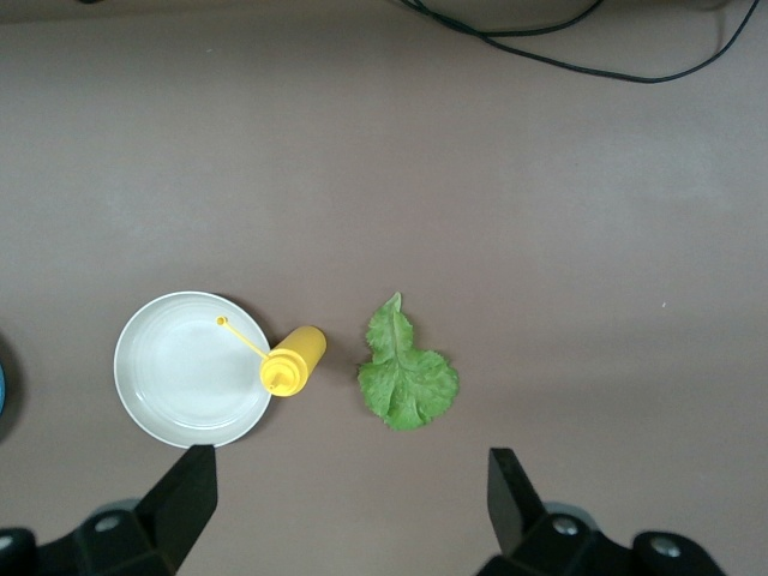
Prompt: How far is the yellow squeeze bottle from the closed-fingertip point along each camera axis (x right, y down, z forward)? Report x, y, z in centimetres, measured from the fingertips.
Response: (-7.9, 0.7, 27.8)

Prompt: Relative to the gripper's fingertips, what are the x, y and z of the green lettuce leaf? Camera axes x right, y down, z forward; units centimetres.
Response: (3.9, 5.8, 41.3)

